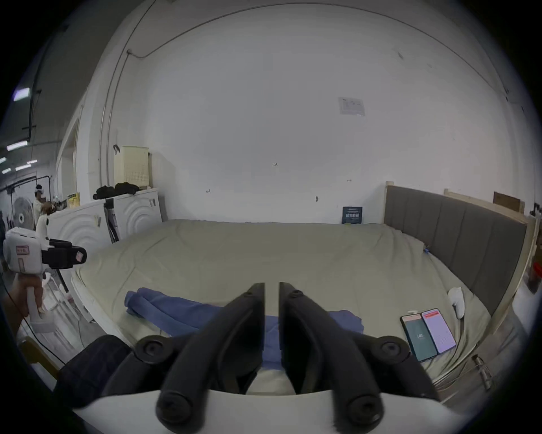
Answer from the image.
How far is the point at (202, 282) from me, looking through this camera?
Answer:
2 feet
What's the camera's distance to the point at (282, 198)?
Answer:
4 feet
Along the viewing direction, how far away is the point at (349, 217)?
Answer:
4 feet
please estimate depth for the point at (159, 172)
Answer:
5 feet
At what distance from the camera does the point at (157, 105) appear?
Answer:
4 feet
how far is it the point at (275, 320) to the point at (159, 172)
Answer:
6 feet
